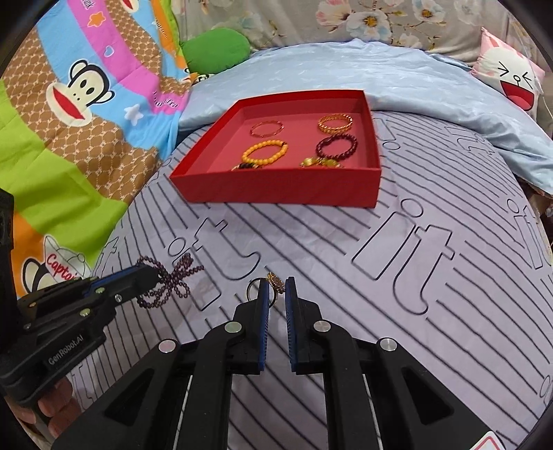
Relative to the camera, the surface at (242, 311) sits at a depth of 9.3 cm.
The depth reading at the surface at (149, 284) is 13.4 cm.
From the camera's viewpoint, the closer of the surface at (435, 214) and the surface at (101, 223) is the surface at (435, 214).
